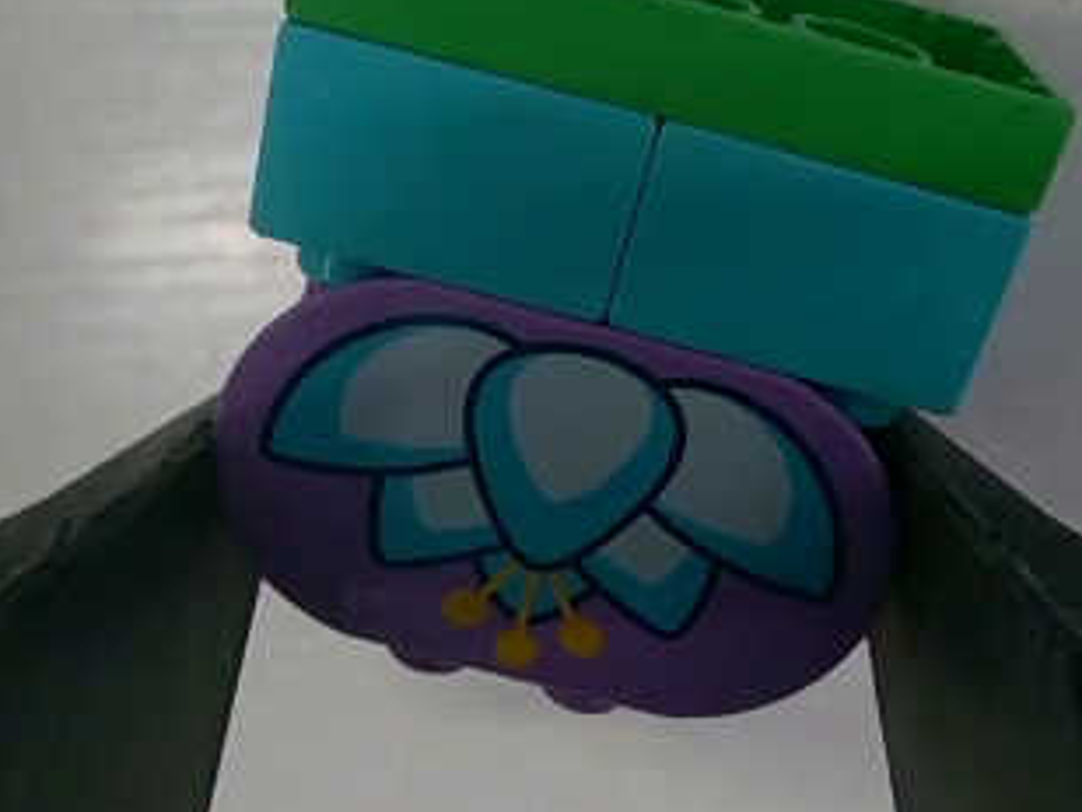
Question: Should a person facing the camera turn left to look at the small teal brick at 828,274?
Answer: Yes.

Question: Would someone who claims the small teal brick at 828,274 lies right of the image centre be mistaken?
Answer: No.

